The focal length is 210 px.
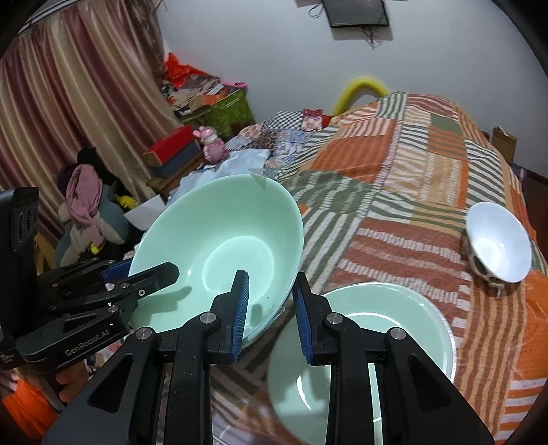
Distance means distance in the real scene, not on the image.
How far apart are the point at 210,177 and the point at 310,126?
540 millimetres

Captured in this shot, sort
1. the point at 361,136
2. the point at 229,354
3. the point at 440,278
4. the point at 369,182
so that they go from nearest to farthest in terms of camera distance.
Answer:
the point at 229,354 → the point at 440,278 → the point at 369,182 → the point at 361,136

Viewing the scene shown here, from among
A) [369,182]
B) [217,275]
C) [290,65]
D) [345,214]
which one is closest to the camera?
[217,275]

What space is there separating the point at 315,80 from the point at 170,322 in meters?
1.69

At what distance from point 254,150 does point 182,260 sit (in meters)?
0.86

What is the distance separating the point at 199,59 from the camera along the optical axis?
1433 millimetres

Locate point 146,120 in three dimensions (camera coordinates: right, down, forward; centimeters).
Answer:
(-98.0, -86.9, 134.9)

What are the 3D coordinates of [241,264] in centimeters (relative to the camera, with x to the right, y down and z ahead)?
(-2.2, 3.0, 17.3)

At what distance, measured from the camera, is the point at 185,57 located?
144.5 centimetres

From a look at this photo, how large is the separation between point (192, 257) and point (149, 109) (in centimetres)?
174.9

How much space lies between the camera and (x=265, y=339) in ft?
0.77

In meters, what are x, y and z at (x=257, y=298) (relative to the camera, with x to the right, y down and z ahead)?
(-0.007, 0.053, 0.151)

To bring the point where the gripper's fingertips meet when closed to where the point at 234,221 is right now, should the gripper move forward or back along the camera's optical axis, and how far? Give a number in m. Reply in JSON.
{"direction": "forward", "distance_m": 0.059}

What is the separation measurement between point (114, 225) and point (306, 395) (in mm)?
1109

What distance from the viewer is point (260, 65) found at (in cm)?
133.9

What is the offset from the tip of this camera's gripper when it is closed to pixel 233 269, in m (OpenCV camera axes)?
(-0.030, -0.001, 0.044)

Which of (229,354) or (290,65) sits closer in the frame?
(229,354)

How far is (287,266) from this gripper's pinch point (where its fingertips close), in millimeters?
23

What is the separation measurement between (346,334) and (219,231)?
0.15 meters

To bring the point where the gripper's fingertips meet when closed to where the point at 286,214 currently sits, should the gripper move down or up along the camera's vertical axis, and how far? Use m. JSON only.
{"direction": "up", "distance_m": 0.045}

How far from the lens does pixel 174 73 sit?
56.95 inches

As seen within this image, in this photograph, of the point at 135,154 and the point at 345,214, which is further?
the point at 135,154

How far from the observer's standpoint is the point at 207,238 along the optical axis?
0.19 meters

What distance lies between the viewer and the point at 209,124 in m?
1.44

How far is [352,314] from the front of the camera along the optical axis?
0.679 ft

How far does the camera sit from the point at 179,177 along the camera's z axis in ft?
3.42

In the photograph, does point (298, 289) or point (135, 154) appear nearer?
point (298, 289)
